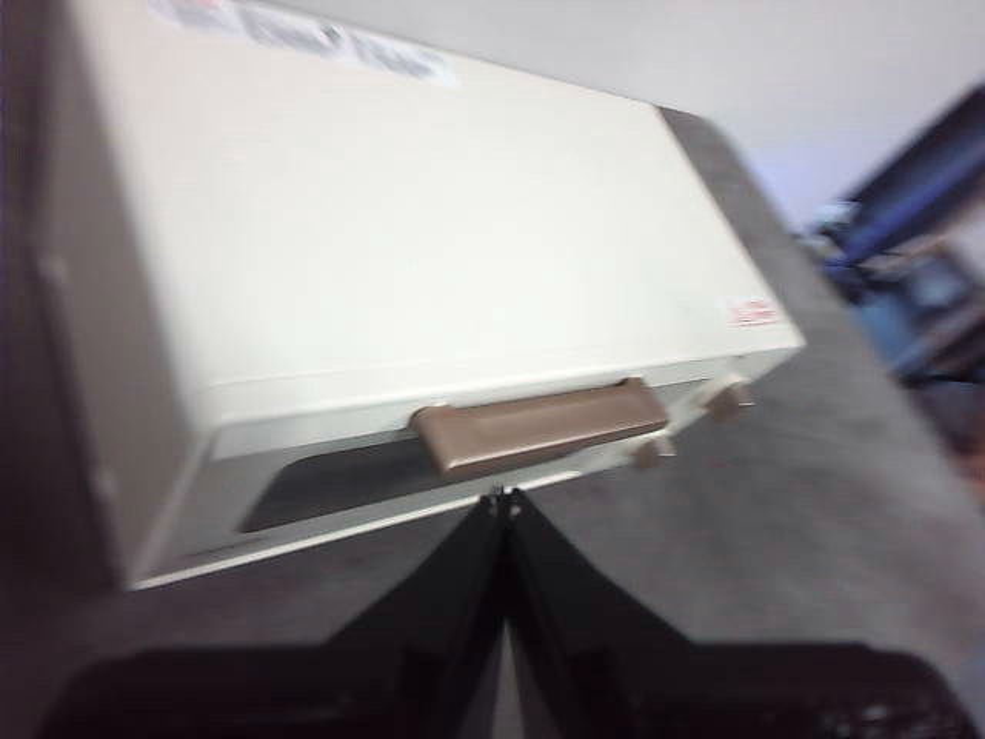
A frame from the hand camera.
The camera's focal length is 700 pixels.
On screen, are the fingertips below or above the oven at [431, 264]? below
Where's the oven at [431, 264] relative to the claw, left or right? left
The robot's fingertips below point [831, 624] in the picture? no
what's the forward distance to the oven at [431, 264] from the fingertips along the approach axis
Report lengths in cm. about 18.8 centimetres
